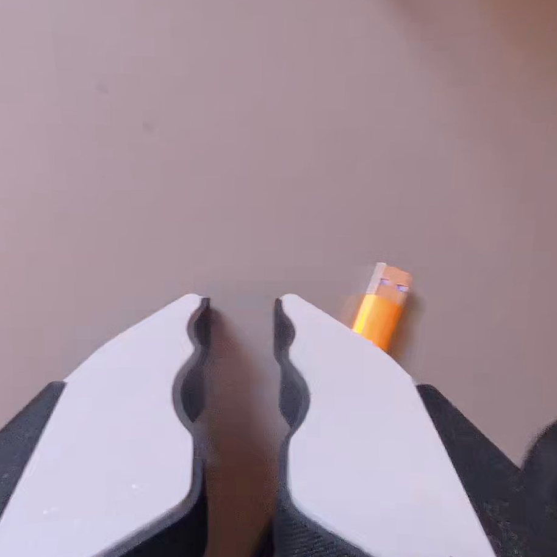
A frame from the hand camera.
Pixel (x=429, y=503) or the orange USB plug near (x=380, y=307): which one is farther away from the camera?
The orange USB plug near (x=380, y=307)
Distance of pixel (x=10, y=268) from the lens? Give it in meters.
Approx. 0.121 m
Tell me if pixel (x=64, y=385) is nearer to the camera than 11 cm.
Yes
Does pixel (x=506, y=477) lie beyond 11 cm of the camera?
No
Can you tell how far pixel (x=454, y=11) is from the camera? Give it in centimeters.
Approx. 20.2 cm
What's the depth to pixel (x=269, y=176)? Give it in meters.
Approx. 0.160 m
